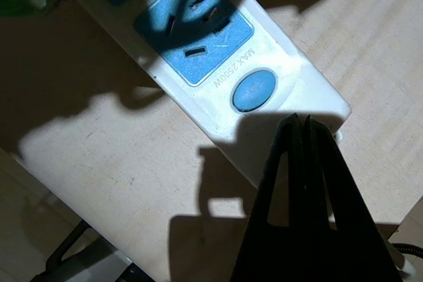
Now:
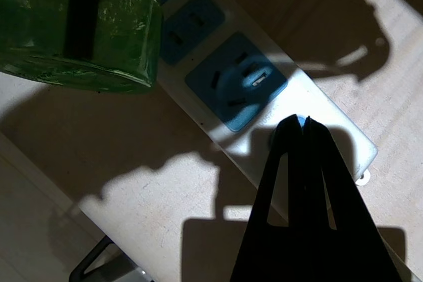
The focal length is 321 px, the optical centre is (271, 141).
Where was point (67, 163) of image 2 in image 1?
[1, 112]
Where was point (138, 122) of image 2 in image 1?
[79, 65]
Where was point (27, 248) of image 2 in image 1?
[1, 238]
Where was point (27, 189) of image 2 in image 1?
out of view
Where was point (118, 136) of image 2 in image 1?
[57, 82]
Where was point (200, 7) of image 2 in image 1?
out of view
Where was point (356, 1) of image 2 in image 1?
out of view
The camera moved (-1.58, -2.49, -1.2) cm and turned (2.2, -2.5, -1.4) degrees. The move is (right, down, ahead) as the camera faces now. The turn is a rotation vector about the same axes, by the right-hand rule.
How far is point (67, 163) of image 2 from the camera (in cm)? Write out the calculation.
Same point in image 1: (1, 112)
Lens distortion: small
Without the rotation = (1, 112) rotated by (-2.2, 2.5, 1.4) degrees = (25, 119)
Shift in y = 119 - 163 = -44 px
Pixels from centre = 119 - 141 = -22 px
Depth = (focal length * move down - pixels from centre * move ahead) / shift = (321 * (-2.49) - (-22) * (-1.2)) / (-44) = (-799.29 - 26.4) / (-44) = -825.69 / (-44) = 18.8 cm
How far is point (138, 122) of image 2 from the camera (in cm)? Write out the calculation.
Same point in image 1: (79, 65)
Lens distortion: small
Without the rotation = (79, 65) rotated by (-2.2, 2.5, 1.4) degrees = (101, 75)
Shift in y = 75 - 122 = -47 px
Pixels from centre = 75 - 141 = -66 px
Depth = (focal length * move down - pixels from centre * move ahead) / shift = (321 * (-2.49) - (-66) * (-1.2)) / (-47) = (-799.29 - 79.2) / (-47) = -878.49 / (-47) = 18.7 cm
